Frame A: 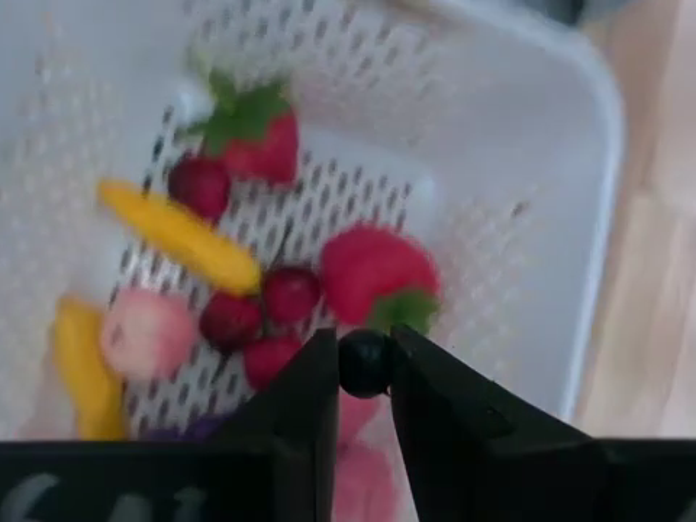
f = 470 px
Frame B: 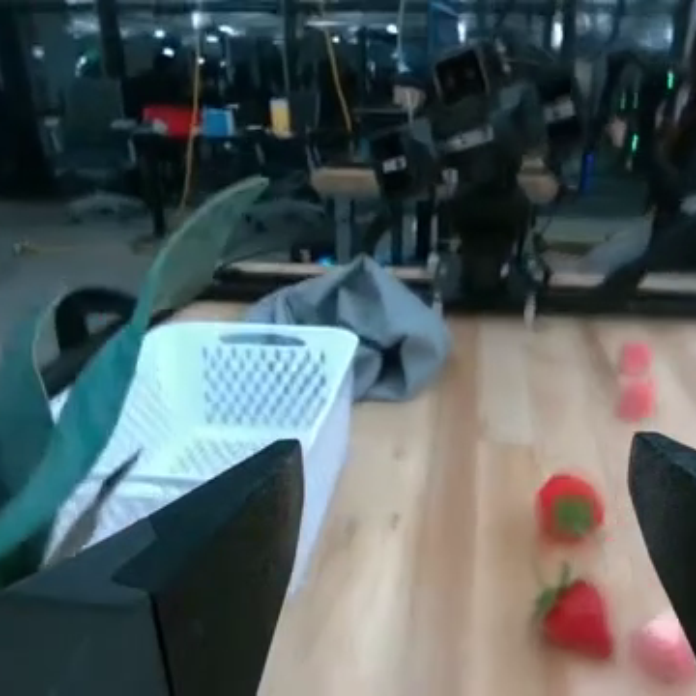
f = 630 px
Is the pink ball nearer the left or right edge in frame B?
Right.
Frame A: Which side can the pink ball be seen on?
Left.
